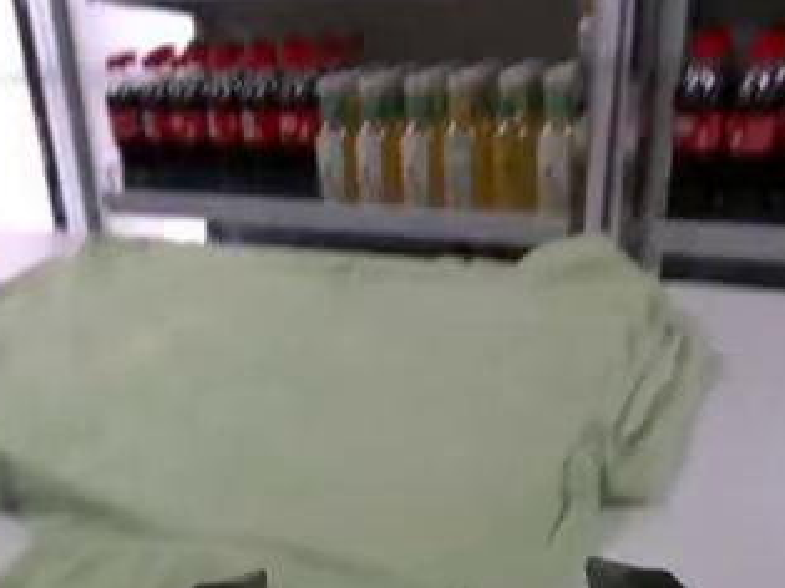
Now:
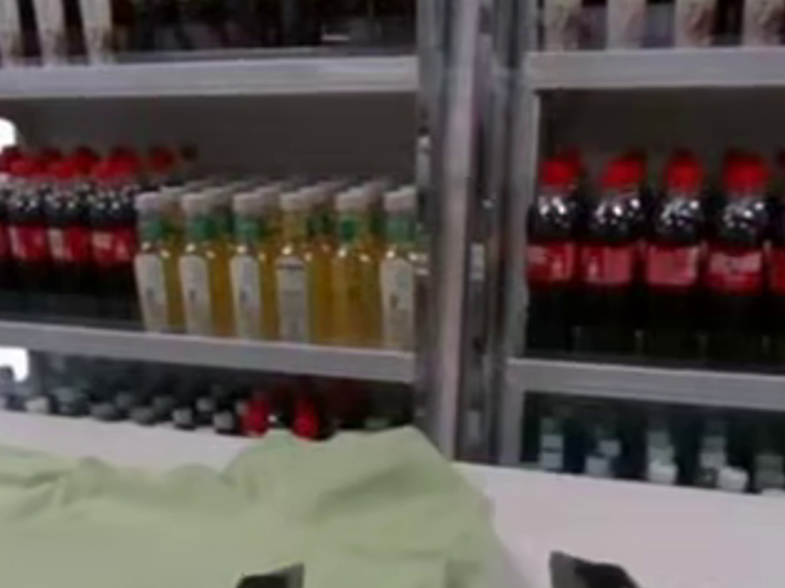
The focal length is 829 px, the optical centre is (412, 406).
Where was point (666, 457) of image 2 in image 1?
out of view
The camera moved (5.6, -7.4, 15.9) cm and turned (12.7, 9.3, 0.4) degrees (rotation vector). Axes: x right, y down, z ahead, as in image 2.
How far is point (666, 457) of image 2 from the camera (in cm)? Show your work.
Same point in image 1: out of view, so can't triangulate
Depth by eye ≈ 104.1 cm
